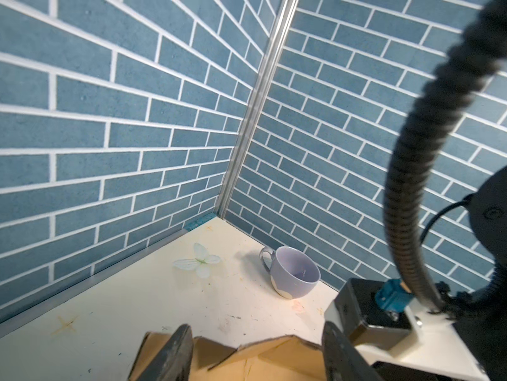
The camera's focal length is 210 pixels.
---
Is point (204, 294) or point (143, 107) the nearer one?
point (143, 107)
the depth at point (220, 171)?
Roughly 690 millimetres from the viewpoint.
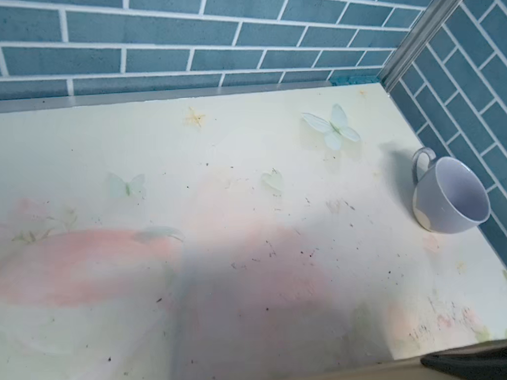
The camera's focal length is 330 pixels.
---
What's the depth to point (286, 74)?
I'd say 653 millimetres.
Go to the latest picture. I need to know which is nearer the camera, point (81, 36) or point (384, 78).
Point (81, 36).
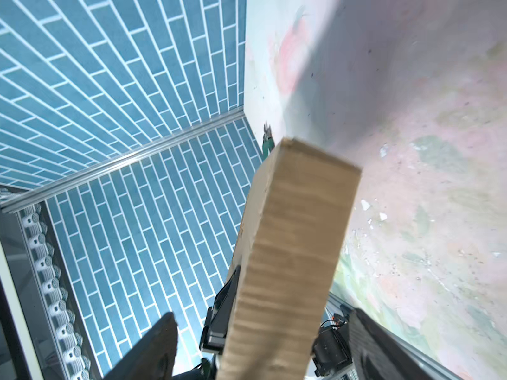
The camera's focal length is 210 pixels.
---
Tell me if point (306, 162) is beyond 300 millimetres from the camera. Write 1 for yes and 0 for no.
0
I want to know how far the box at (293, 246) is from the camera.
Depth: 124 millimetres.
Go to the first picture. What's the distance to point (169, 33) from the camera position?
The camera is 335 millimetres from point (169, 33).
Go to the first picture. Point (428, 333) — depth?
About 136 millimetres from the camera.
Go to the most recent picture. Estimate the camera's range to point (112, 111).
639 millimetres, roughly.
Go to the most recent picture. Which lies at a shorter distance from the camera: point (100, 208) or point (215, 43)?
Point (215, 43), by the look of it.
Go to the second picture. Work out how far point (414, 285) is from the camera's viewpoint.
The camera is 483 millimetres from point (414, 285).
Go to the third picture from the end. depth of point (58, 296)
It's roughly 334 millimetres from the lens.
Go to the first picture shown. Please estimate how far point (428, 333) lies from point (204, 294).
Around 378 millimetres.
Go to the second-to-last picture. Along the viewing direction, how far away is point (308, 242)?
It's roughly 457 millimetres from the lens.
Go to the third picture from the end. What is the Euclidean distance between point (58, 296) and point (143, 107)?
Best guess: 313 millimetres.
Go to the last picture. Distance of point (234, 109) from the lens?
Somewhere near 926 millimetres.
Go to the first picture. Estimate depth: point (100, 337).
About 293 millimetres from the camera.
